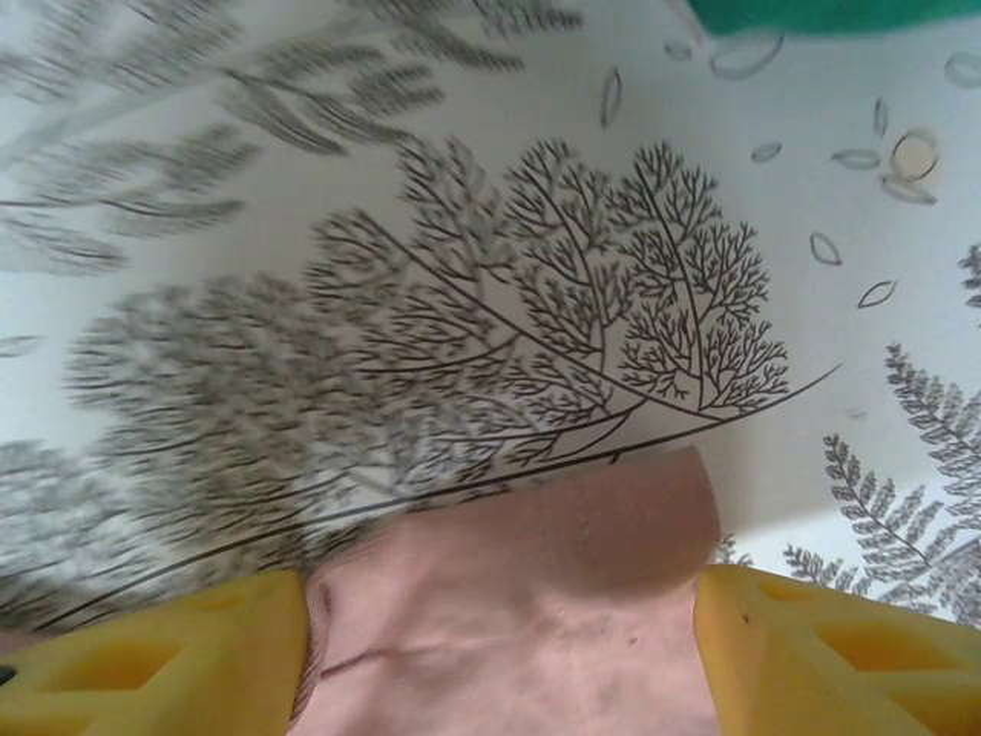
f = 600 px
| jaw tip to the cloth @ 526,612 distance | 0.009 meters |
